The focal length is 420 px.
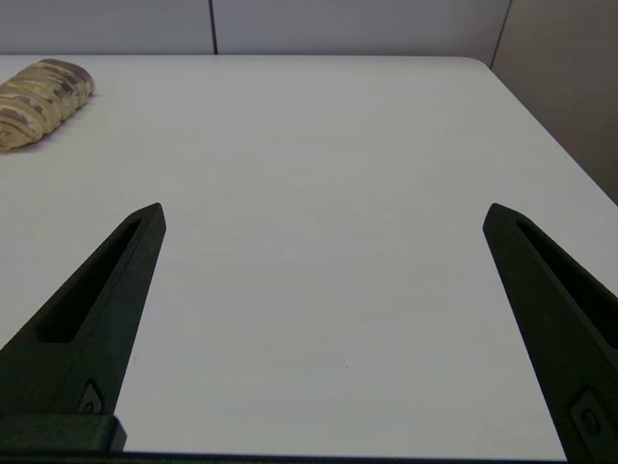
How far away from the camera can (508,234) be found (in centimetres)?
11.6

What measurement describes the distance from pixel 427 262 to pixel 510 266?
0.205 metres

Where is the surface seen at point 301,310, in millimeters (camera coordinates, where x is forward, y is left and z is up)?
(284, 6, -53)

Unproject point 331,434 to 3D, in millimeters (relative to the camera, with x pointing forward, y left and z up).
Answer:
(230, -12, -112)

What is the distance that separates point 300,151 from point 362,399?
0.251 m

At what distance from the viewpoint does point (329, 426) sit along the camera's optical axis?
0.764 ft

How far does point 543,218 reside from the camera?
35.2 centimetres

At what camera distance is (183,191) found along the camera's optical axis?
1.208 feet

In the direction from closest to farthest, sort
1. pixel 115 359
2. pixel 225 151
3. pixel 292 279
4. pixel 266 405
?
pixel 115 359 < pixel 266 405 < pixel 292 279 < pixel 225 151

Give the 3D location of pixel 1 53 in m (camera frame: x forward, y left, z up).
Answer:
(0.597, 0.463, 0.269)

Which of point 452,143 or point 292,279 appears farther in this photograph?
point 452,143

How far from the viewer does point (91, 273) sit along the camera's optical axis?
95mm

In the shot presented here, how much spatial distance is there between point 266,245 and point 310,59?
37.1cm

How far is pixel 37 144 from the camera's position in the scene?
1.375 feet

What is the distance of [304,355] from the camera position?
26.2 cm

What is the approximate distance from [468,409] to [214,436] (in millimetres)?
145

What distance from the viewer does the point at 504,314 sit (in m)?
0.286

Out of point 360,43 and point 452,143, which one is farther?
point 360,43

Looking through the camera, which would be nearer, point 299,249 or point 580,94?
point 299,249

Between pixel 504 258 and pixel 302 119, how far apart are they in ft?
1.224

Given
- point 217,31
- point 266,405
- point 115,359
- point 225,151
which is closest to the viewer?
point 115,359

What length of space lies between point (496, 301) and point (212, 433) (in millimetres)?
204

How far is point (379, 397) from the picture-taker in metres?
0.245
